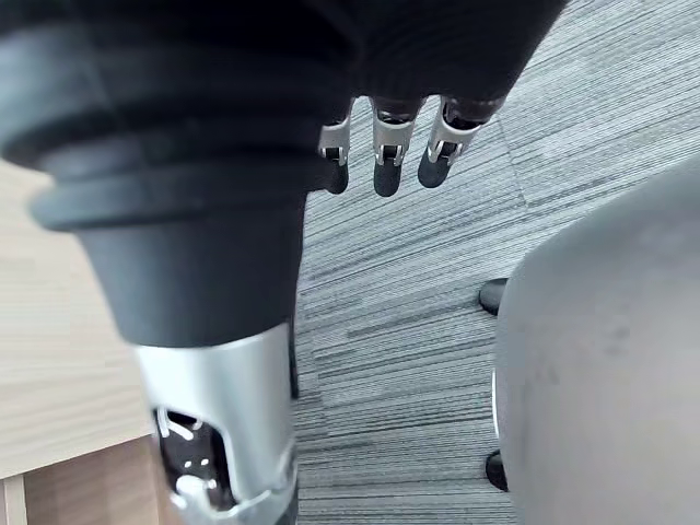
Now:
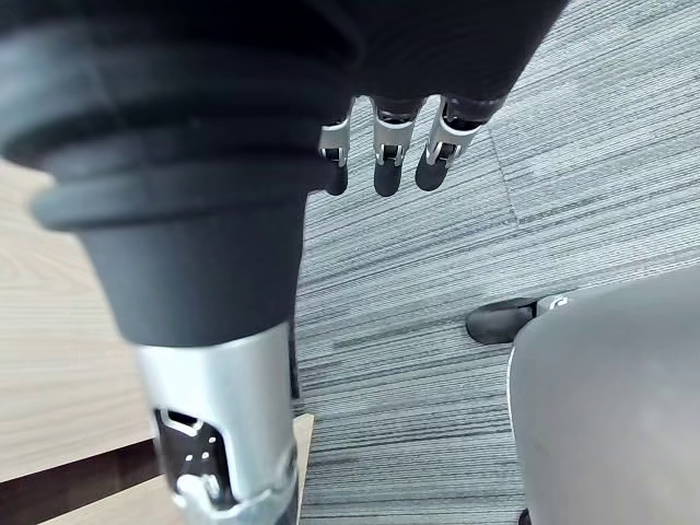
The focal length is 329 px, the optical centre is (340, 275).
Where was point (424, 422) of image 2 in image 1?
[437, 407]
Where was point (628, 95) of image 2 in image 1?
[640, 70]
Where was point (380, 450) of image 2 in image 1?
[395, 433]
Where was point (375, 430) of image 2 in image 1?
[390, 415]
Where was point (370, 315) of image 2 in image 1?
[381, 304]
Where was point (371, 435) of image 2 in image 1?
[386, 420]
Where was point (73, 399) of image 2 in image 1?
[105, 390]
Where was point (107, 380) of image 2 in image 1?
[135, 371]
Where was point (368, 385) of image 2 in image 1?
[381, 372]
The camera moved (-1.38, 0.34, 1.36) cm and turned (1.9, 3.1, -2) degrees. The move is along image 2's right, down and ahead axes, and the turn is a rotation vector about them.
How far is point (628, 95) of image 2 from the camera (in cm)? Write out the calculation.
Same point in image 1: (640, 70)
Lens distortion: too large to triangulate
Estimated depth: about 50.6 cm
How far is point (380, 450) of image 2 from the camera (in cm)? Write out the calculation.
Same point in image 1: (395, 433)
Lens distortion: small
Without the rotation = (395, 433) rotated by (-1.9, -3.1, 2) degrees = (372, 447)
Shift in x = 372 - 380 = -8 px, too small to triangulate
Estimated depth: about 59.7 cm
